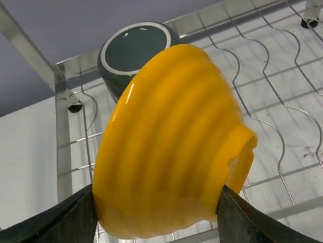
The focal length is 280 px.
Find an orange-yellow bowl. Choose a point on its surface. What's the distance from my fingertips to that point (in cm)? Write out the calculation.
Where the fingertips would meet: pixel (156, 191), depth ≈ 14.9 cm
Orange-yellow bowl: pixel (168, 136), depth ≈ 12.5 cm
Ahead = object depth - fingertip depth = 12.5 - 14.9 = -2.4 cm
Right of the fingertips ≈ 0.6 cm
Down from the fingertips ≈ -2.7 cm
Straight-line distance = √(ahead² + right² + down²) = √((-2.4)² + 0.6² + (-2.7)²) = 3.7 cm
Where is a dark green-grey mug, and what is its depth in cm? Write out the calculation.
Location: (133, 47)
Opposite edges: (103, 78), (162, 24)
Size in pixels = √((162 - 103)² + (78 - 24)²) = 80 px
Actual size ≈ 8.0 cm
Distance from the camera = focal length × actual size / size in pixels = 280 × 8.0 / 80 = 28.0 cm
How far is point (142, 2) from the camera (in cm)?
42.4
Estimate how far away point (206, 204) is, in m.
0.14
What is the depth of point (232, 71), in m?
0.41
